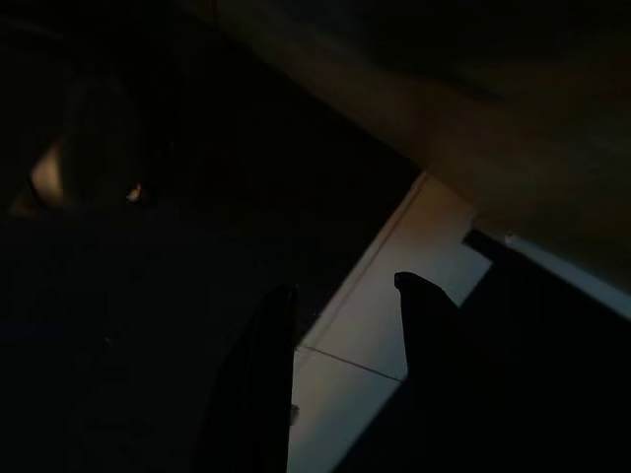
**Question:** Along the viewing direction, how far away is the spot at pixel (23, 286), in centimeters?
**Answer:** 63.1 centimetres

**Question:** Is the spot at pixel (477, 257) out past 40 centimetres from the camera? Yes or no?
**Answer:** yes

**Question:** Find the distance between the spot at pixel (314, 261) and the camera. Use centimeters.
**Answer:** 72.2 centimetres

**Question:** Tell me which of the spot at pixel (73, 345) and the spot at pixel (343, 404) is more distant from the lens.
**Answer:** the spot at pixel (343, 404)

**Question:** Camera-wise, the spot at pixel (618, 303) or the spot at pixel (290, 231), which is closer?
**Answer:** the spot at pixel (618, 303)

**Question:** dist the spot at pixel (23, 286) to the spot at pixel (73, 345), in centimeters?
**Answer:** 13.2 centimetres

